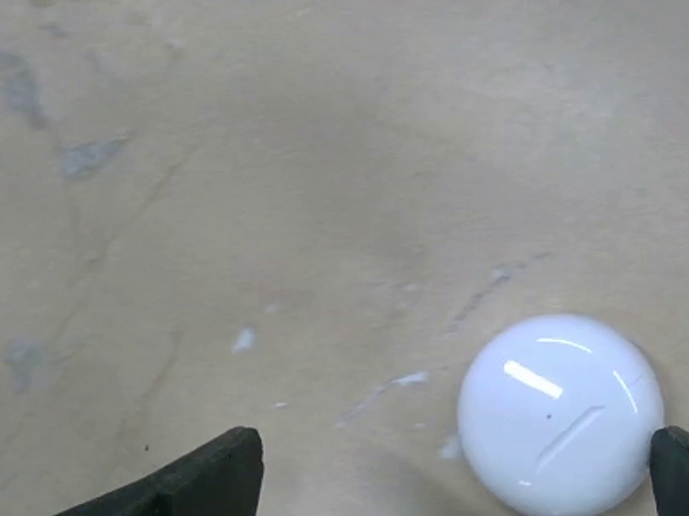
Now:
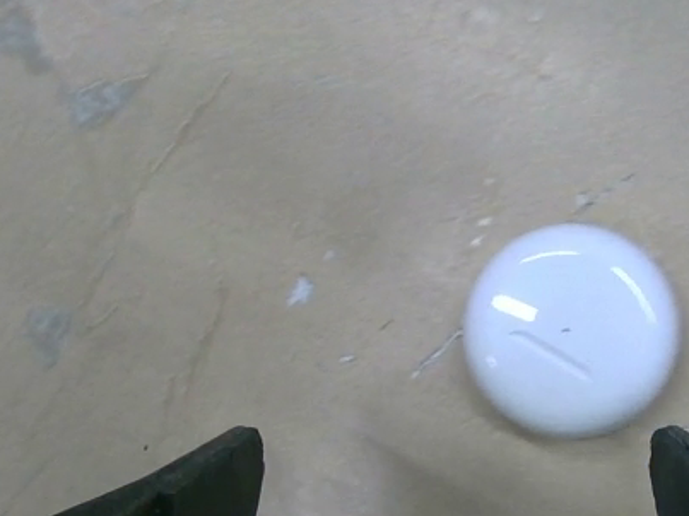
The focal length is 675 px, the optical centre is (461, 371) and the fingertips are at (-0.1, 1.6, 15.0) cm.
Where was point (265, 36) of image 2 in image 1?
[234, 108]
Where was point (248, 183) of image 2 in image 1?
[207, 239]
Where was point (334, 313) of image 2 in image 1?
[271, 362]
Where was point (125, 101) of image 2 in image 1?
[109, 158]
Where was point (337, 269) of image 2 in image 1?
[277, 322]
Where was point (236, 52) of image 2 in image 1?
[208, 120]
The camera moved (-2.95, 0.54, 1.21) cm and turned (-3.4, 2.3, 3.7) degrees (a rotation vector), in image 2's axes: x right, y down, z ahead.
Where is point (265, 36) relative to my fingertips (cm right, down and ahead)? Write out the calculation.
Same point in image 1: (234, 108)
Lens distortion: small
With the camera's turn undone = (234, 108) rotated by (3.4, -2.3, -3.7) degrees = (179, 73)
Parallax in x = 179 − 265 = -86 px
Pixels from centre = 179 − 461 = -282 px
Depth = (focal length × move right − pixels from centre × move ahead) / parallax = (675 × (-2.95) − (-282) × 1.21) / (-86) = (-1991.25 − (-341.22)) / (-86) = -1650.03 / (-86) = 19.2 cm
Right of the camera = (x − centre x) × depth / focal length = (265 − 461) × 19.2 / 675 = -5.6 cm
Down from the camera = (y − centre y) × depth / focal length = (36 − 371) × 19.2 / 675 = -9.5 cm
Offset = (right, down, depth) − fingertips = (-5.6, -9.5, 19.2) − (-0.1, 1.6, 15.0) = (-5.5, -11.1, 4.2) cm
If I closed now, would that point be between the fingertips? no
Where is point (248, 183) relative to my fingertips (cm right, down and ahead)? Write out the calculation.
Same point in image 1: (207, 239)
Lens distortion: small
With the camera's turn undone = (207, 239) rotated by (3.4, -2.3, -3.7) degrees = (162, 213)
Parallax in x = 162 − 248 = -86 px
Pixels from centre = 162 − 461 = -299 px
Depth = (focal length × move right − pixels from centre × move ahead) / parallax = (675 × (-2.95) − (-299) × 1.21) / (-86) = (-1991.25 − (-361.79)) / (-86) = -1629.46 / (-86) = 18.9 cm
Right of the camera = (x − centre x) × depth / focal length = (248 − 461) × 18.9 / 675 = -6.0 cm
Down from the camera = (y − centre y) × depth / focal length = (183 − 371) × 18.9 / 675 = -5.3 cm
Offset = (right, down, depth) − fingertips = (-6.0, -5.3, 18.9) − (-0.1, 1.6, 15.0) = (-5.9, -6.9, 3.9) cm
If I closed now, would that point be between the fingertips? no
